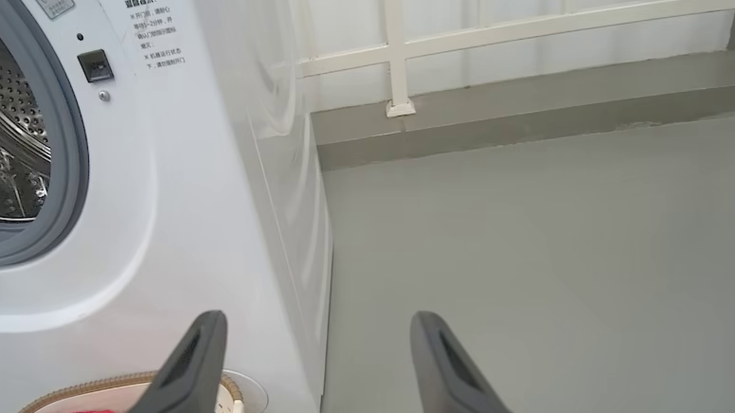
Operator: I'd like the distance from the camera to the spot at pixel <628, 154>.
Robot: 102.3 cm
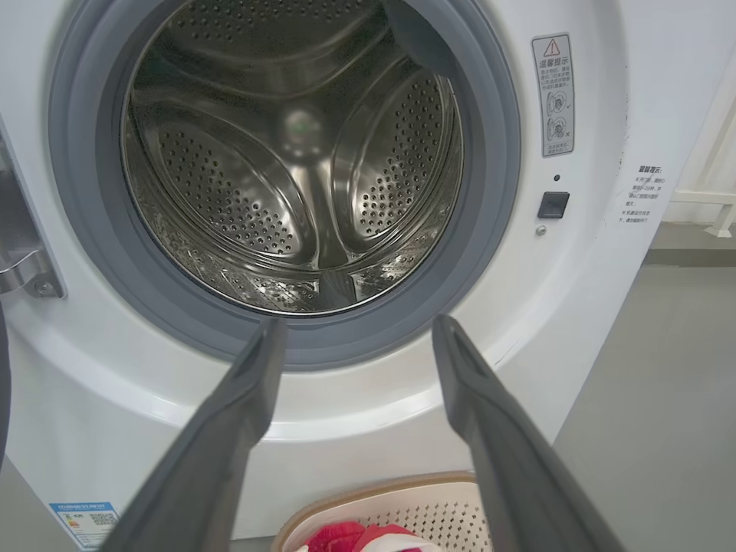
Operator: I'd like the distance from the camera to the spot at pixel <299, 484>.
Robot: 42.9 cm
